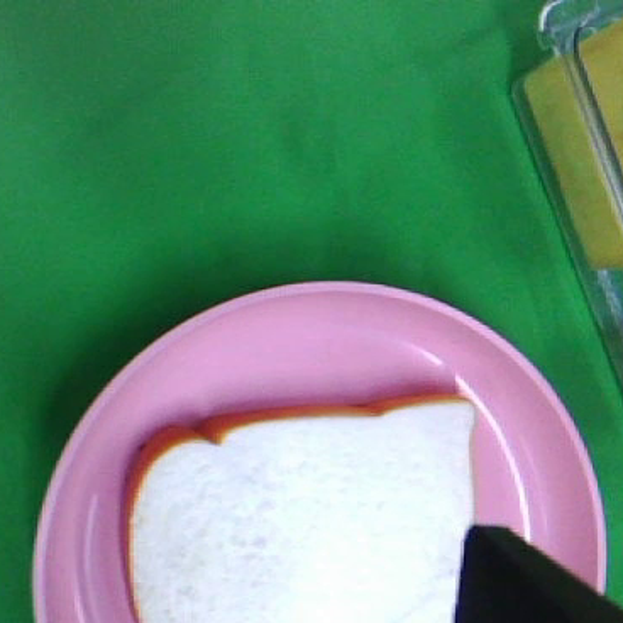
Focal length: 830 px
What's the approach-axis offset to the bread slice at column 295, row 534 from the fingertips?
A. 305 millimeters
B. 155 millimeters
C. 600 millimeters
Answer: B
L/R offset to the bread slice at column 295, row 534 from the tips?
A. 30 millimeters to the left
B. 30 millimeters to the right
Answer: B
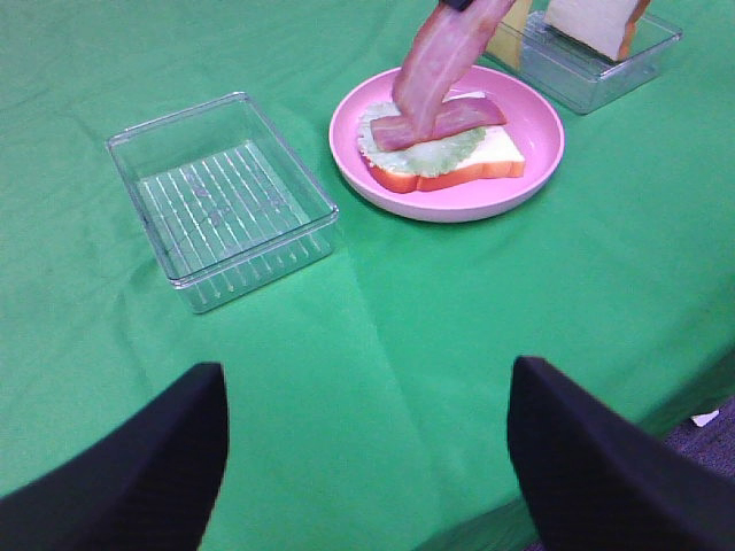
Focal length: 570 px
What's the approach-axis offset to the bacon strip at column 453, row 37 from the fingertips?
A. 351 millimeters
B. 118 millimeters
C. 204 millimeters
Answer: A
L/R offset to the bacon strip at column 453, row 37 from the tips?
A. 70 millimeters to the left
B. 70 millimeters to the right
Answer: B
